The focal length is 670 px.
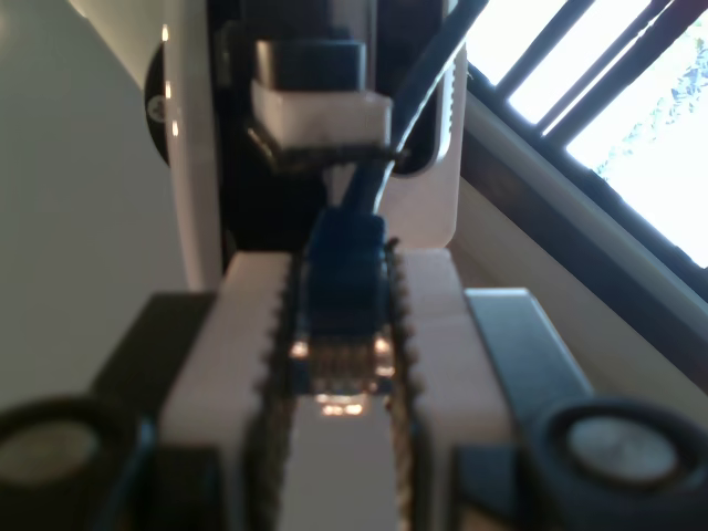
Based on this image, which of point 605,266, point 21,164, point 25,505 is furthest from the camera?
point 605,266

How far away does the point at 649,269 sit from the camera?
84.32 inches

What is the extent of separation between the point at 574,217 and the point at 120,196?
1.560 m

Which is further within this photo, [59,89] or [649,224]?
[649,224]

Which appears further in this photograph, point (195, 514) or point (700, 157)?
point (700, 157)

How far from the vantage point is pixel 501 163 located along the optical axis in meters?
2.306

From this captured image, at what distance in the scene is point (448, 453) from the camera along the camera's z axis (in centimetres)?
7.6

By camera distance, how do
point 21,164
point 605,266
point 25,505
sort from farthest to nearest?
1. point 605,266
2. point 21,164
3. point 25,505

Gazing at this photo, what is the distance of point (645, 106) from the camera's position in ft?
7.558

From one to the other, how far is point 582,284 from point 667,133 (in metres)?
0.584

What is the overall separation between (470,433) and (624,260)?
2258mm

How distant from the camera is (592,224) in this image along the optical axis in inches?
86.71

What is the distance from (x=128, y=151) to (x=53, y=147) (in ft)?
0.374

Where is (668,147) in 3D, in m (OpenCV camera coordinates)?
(1.070, -0.412, 2.291)

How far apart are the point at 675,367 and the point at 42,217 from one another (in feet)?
6.271

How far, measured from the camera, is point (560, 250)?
2.294 m

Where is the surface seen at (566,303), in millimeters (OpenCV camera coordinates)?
(732, 115, 2297)

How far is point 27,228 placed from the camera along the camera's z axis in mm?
1060

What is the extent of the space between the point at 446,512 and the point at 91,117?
1163 millimetres

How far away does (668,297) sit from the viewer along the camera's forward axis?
212.0 centimetres

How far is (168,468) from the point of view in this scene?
0.071 m

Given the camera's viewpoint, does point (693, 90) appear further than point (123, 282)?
Yes

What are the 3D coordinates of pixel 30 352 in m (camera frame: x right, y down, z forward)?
(-0.499, 0.128, 1.057)
